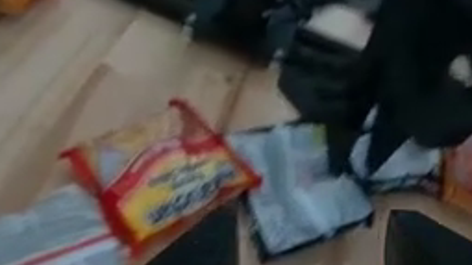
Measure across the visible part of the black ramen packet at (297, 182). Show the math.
Real span ≈ 11.1 cm
Edges: (278, 125), (317, 241)
Span in pixels = sqrt((317 - 278)^2 + (241 - 125)^2) = 122 px
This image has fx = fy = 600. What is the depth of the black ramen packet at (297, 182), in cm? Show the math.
Distance from the camera = focal length * real span / span in pixels = 600 * 11.1 / 122 = 54.6 cm
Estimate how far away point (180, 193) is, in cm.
48.7
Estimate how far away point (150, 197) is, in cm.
47.7
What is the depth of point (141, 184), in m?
0.480
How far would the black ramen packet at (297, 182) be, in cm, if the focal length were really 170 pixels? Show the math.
Distance from the camera = focal length * real span / span in pixels = 170 * 11.1 / 122 = 15.5 cm
